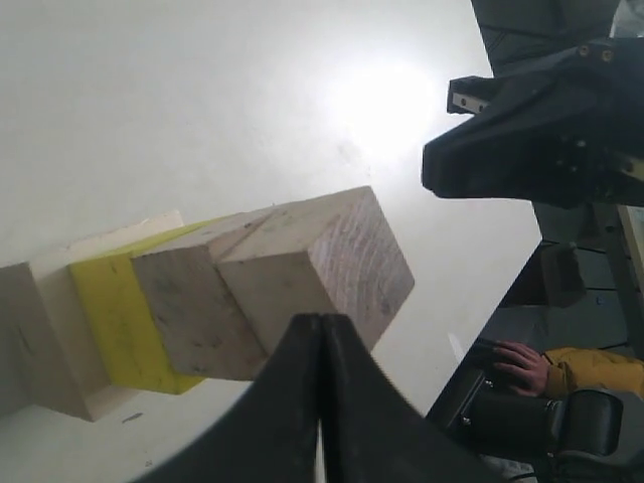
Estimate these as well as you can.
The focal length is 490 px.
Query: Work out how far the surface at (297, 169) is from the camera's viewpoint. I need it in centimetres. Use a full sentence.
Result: Along the camera's viewing axis, the surface at (297, 169) is 46.8 centimetres out.
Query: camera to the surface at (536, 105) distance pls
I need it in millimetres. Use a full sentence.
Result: From the viewpoint of this photo, the surface at (536, 105) is 224 millimetres away.
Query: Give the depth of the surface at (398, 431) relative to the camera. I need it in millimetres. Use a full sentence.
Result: The distance from the camera to the surface at (398, 431) is 71 millimetres.
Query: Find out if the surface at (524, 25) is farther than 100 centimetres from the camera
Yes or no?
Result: Yes
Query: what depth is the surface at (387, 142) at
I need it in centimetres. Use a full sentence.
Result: The surface at (387, 142) is at a depth of 58.7 centimetres.
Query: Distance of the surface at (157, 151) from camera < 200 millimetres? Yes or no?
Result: No
